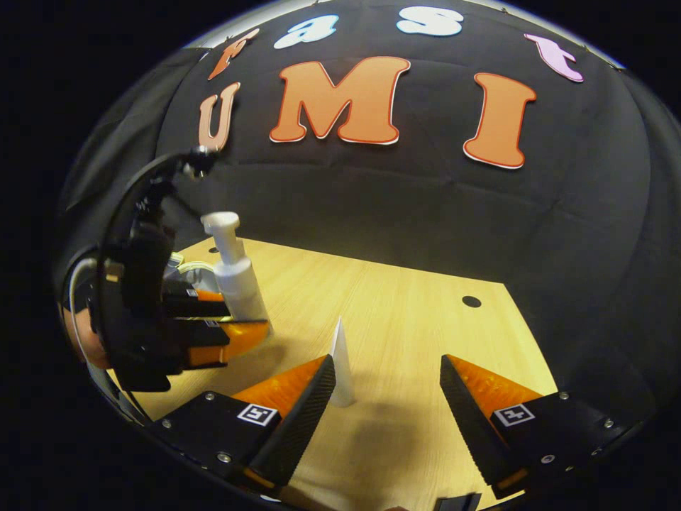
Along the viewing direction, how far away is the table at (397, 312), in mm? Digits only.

479

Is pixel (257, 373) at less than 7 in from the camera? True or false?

False.

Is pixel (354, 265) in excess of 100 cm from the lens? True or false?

False.

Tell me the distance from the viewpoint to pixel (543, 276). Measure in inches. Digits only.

19

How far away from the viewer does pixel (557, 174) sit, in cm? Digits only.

34

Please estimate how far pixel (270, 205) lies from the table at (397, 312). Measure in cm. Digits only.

52

